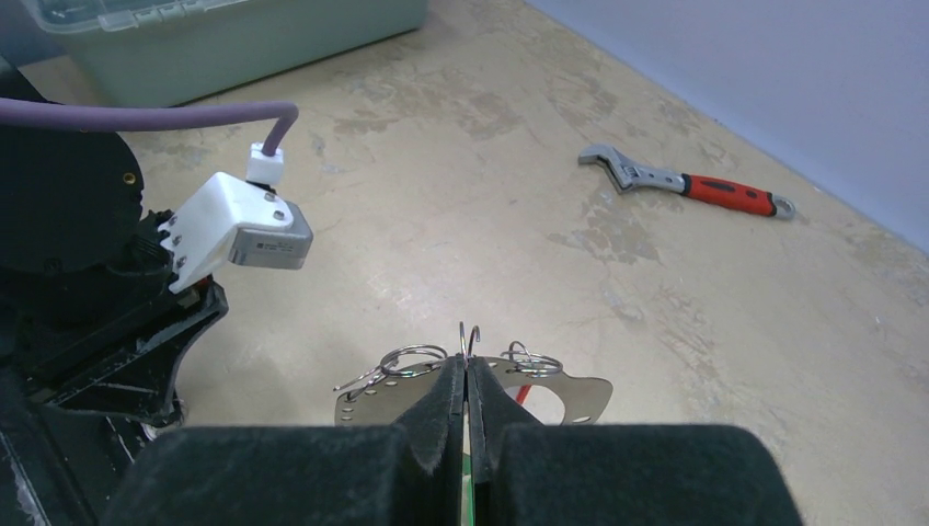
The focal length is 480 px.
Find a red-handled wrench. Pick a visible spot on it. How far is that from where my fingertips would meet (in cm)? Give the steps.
Where the fingertips would meet: at (467, 353), depth ≈ 14.8 cm
Red-handled wrench: at (714, 191), depth ≈ 53.2 cm
Ahead = object depth - fingertip depth = 53.2 - 14.8 = 38.4 cm
Right of the fingertips ≈ 27.3 cm
Down from the fingertips ≈ -11.4 cm
Distance = √(ahead² + right² + down²) = √(38.4² + 27.3² + (-11.4)²) = 48.5 cm
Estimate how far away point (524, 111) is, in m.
0.591
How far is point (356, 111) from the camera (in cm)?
54.8
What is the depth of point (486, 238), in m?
0.468
